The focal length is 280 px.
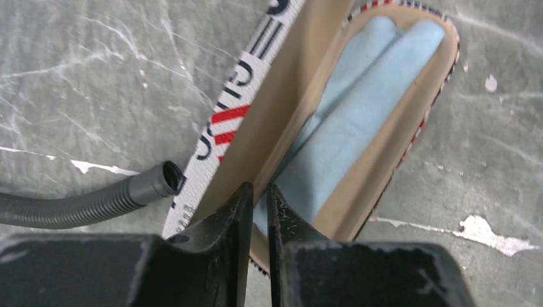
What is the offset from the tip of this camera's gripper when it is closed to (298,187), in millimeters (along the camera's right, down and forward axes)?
(21, 0, 2)

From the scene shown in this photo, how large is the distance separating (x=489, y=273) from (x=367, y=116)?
0.11 m

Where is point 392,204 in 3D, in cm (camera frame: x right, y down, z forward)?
(7.2, 2.9, 16.4)

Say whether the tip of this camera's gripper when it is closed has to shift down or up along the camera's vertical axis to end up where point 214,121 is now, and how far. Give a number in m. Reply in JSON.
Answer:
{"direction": "up", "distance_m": 0.029}

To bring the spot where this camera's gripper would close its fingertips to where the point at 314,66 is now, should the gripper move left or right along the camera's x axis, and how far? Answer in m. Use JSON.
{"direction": "right", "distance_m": 0.029}

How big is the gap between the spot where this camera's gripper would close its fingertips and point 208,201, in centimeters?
4.6

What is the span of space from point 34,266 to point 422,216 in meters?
0.17

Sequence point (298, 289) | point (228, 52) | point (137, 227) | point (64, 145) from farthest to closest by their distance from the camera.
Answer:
point (64, 145), point (137, 227), point (228, 52), point (298, 289)

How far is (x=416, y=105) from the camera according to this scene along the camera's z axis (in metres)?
0.15

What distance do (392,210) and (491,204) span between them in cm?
5.1

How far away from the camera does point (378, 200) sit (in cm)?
16.4

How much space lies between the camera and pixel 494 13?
0.485 feet

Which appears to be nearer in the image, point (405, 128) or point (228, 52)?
point (405, 128)

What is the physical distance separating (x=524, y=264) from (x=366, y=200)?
0.09m

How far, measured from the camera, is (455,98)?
0.504 feet

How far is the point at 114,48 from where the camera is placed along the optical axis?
0.729 feet

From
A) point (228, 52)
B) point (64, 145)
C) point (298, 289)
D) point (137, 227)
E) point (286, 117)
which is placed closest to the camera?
point (298, 289)

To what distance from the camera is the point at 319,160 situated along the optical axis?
0.494 feet

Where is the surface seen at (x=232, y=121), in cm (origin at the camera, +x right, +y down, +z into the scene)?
(-1.4, -1.2, 9.8)

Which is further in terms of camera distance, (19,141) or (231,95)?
(19,141)

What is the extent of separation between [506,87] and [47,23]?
349mm

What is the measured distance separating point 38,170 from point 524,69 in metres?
0.37

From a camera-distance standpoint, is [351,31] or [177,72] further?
[177,72]

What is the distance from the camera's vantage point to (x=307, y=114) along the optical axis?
15.7cm

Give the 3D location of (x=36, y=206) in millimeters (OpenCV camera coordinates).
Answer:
(-193, 42, 225)

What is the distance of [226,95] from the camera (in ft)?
0.32

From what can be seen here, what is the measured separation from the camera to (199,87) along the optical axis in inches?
7.89
